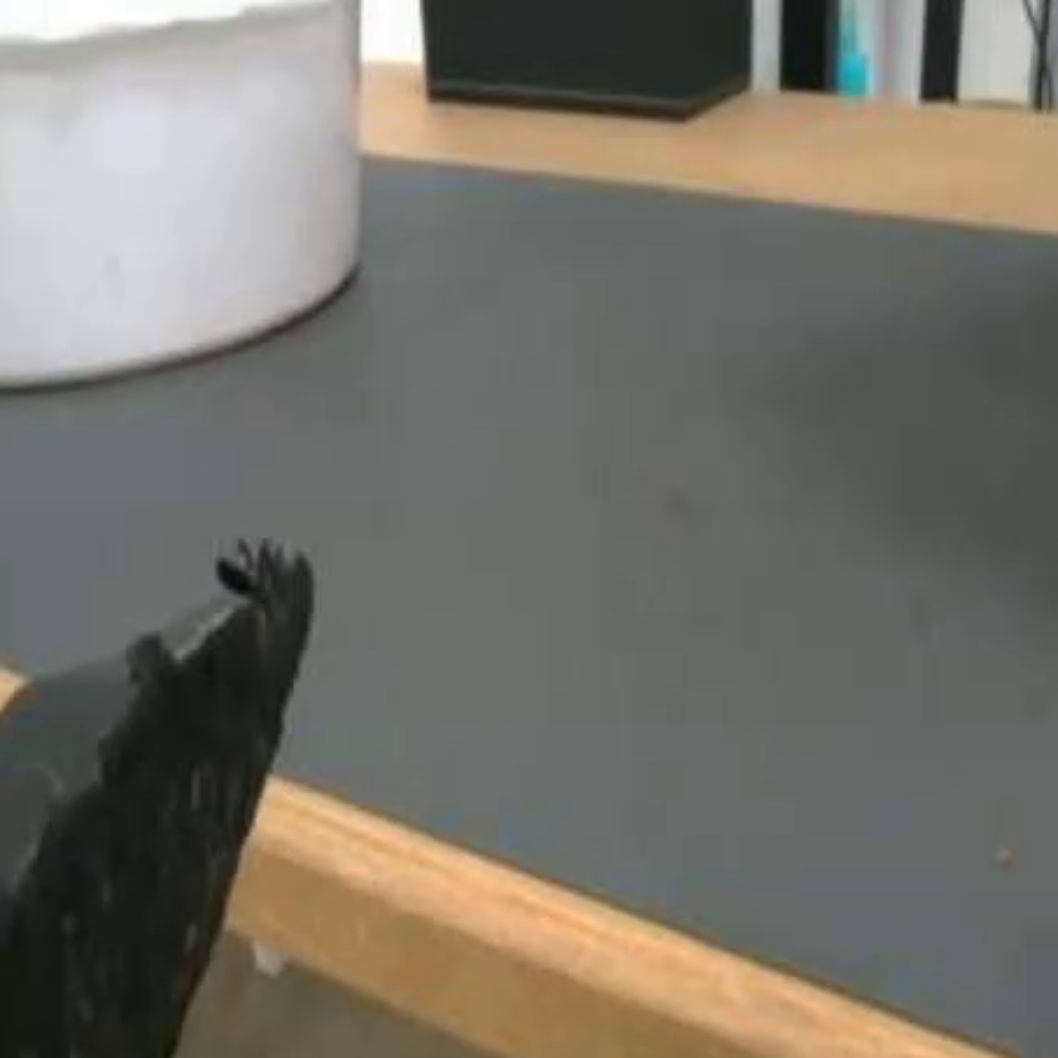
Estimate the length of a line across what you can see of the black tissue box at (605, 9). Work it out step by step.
Physical span ≈ 22.4 cm
Edge pixels: (423, 12), (750, 8)
Span in pixels = √((750 - 423)² + (12 - 8)²) = 327 px
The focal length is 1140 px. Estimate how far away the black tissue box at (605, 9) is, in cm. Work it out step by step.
Depth = focal length × physical span / span in pixels = 1140 × 22.4 / 327 = 78.1 cm
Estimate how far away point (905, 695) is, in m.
0.27
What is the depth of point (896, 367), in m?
0.42
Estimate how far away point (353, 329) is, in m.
0.46
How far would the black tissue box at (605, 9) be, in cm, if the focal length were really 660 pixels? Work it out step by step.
Depth = focal length × physical span / span in pixels = 660 × 22.4 / 327 = 45.2 cm
